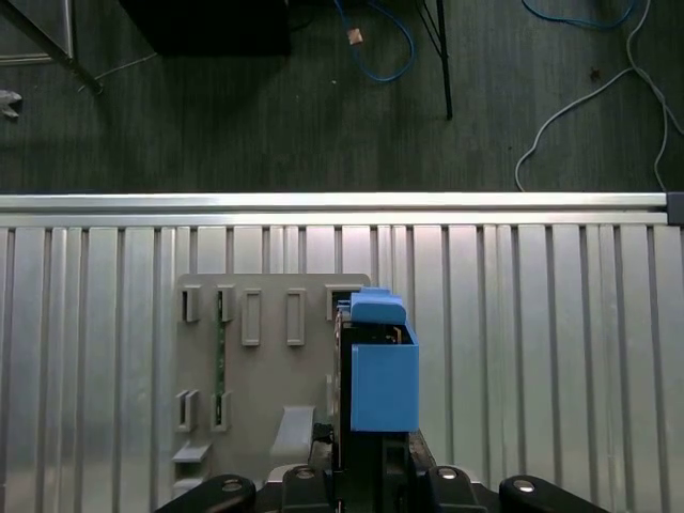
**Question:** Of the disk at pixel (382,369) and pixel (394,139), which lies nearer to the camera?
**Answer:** The disk at pixel (382,369).

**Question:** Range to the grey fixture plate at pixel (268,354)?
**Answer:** 0.45 m.

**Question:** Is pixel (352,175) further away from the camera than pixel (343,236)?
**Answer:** Yep.

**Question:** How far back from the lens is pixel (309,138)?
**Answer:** 1.31 m.

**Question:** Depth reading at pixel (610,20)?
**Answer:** 1.38 m.

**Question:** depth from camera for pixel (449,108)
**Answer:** 1.32 m.

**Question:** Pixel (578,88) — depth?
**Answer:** 1.36 m.

